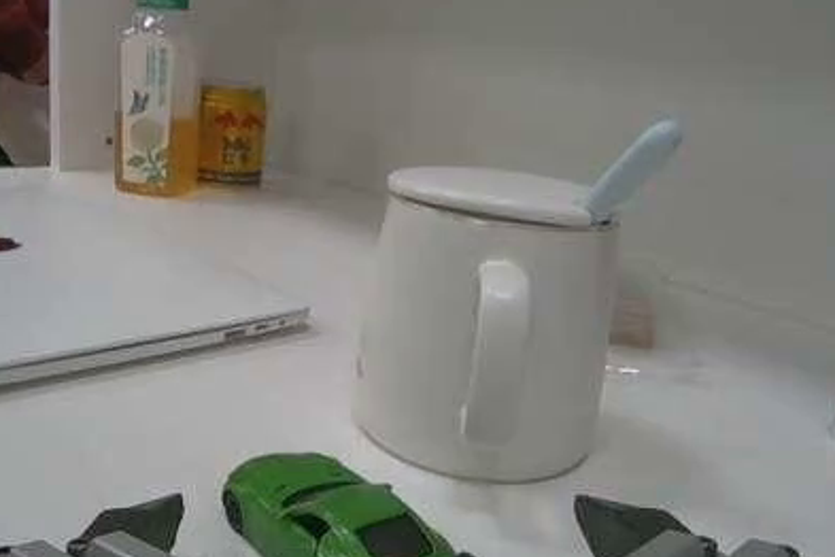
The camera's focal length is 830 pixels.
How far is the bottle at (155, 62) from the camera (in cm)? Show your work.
True size ~ 6.0 cm
Edge pixels: (120, 62), (196, 62)
Apparent size = 196 - 120 = 76 px
Distance from the camera = focal length * true size / apparent size = 830 * 6.0 / 76 = 65.5 cm
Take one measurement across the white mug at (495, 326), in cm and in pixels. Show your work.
True size ~ 8.2 cm
Edge pixels: (370, 308), (606, 342)
Apparent size = sqrt((606 - 370)**2 + (342 - 308)**2) = 238 px
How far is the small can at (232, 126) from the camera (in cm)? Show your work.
True size ~ 8.2 cm
Edge pixels: (230, 181), (235, 86)
Apparent size = sqrt((235 - 230)**2 + (181 - 86)**2) = 95 px
Distance from the camera = focal length * true size / apparent size = 830 * 8.2 / 95 = 71.6 cm
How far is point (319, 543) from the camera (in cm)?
20.9
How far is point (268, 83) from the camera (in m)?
0.875
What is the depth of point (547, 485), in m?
0.289
